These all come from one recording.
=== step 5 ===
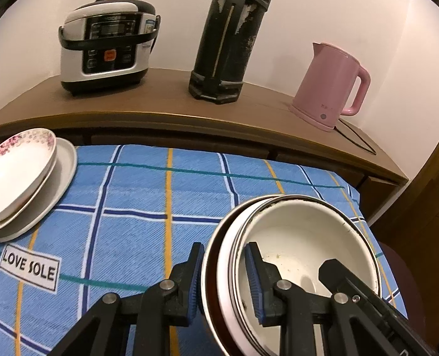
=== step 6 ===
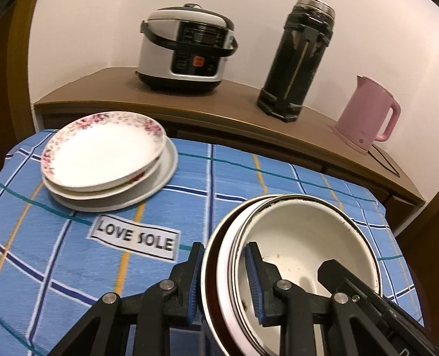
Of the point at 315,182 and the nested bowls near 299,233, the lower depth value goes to the nested bowls near 299,233.
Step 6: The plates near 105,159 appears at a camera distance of twenty-four centimetres.
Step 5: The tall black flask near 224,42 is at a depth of twenty-seven centimetres.
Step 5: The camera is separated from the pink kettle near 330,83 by thirty-eight centimetres.
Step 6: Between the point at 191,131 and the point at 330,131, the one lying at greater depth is the point at 330,131.
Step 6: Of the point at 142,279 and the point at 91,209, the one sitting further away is the point at 91,209.
